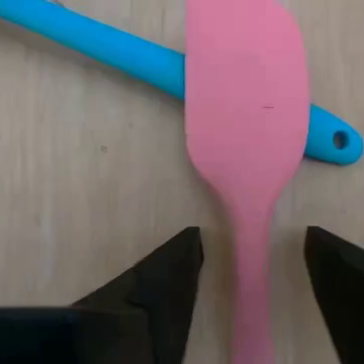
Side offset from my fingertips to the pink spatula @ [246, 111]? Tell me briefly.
0.4 cm to the left or so.

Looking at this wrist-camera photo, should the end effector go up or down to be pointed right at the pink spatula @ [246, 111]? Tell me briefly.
Up, toward the pink spatula @ [246, 111].

